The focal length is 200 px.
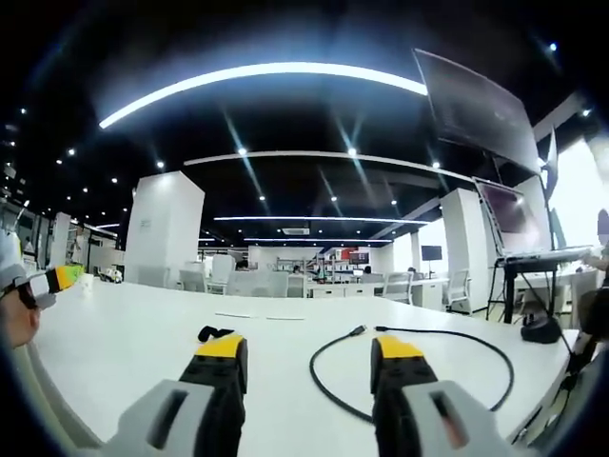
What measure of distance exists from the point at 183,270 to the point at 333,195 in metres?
3.29

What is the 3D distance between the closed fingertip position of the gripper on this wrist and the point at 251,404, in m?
0.12

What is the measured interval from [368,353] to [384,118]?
2748mm

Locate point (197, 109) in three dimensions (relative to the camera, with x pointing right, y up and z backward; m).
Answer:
(-1.390, 1.686, -1.842)

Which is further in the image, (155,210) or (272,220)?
(272,220)

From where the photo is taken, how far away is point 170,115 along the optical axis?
1785 mm

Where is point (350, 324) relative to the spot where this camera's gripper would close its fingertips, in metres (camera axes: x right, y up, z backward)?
(0.105, -0.163, -0.371)

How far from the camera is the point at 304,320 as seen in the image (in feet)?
1.84

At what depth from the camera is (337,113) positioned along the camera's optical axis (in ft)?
7.04

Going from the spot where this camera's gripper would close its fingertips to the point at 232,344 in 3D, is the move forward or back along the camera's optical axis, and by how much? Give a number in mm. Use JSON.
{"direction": "back", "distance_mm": 36}

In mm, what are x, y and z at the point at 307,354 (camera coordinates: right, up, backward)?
(1, -184, -294)

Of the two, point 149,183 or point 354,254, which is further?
point 354,254

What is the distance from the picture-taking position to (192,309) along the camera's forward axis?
59.0cm

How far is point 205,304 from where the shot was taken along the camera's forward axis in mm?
745

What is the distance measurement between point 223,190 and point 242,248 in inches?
67.29

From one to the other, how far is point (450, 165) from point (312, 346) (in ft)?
13.03

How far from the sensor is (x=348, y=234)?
16.830ft

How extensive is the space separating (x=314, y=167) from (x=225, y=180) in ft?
5.80

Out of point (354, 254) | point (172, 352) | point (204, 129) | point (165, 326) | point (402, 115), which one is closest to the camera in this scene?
point (172, 352)

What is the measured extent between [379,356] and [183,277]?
9.479ft

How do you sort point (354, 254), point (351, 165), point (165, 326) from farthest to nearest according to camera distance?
point (354, 254)
point (351, 165)
point (165, 326)

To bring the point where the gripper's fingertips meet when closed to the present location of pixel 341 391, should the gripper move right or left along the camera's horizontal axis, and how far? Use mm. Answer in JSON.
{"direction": "right", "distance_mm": 26}

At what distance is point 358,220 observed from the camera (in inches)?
201.34

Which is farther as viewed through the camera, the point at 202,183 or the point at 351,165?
the point at 202,183

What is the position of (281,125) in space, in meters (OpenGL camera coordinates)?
(-0.350, 1.584, -2.350)

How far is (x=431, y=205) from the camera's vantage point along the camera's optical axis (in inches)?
167.16

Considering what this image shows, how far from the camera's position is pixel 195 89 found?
1.52m
